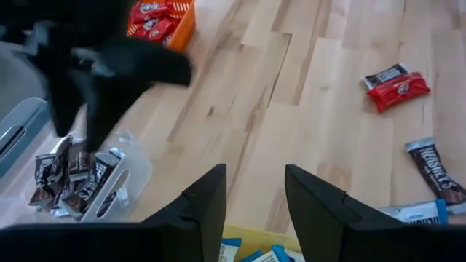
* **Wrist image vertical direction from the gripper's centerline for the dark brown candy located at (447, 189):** down
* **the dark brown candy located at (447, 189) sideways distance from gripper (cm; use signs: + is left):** -23
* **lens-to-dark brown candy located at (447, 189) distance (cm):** 26
